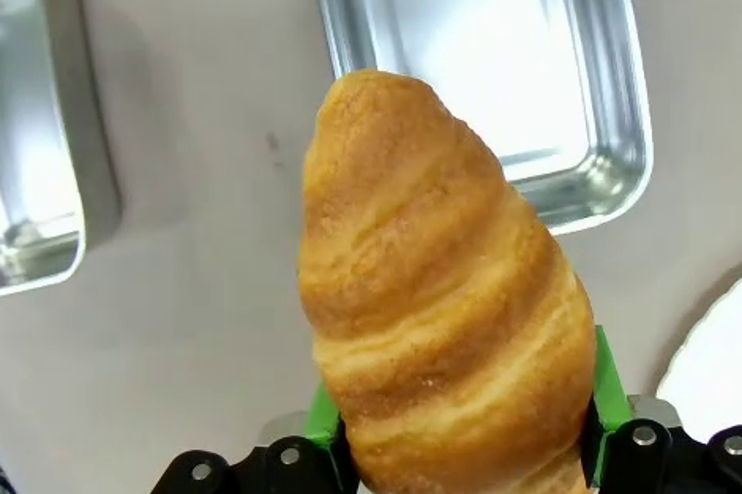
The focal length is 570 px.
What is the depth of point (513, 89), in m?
0.293
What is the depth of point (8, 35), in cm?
28.0
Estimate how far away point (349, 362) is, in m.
0.106
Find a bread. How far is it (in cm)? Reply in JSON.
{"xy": [445, 303], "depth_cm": 10.3}
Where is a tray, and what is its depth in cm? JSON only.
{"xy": [18, 182], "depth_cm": 30.1}
